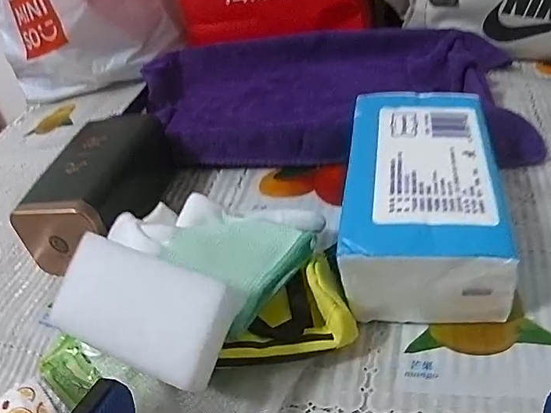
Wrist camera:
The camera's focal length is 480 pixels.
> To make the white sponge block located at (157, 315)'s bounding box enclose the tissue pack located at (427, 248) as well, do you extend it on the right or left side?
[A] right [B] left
A
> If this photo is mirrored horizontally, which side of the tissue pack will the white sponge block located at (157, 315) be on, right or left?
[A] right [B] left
A
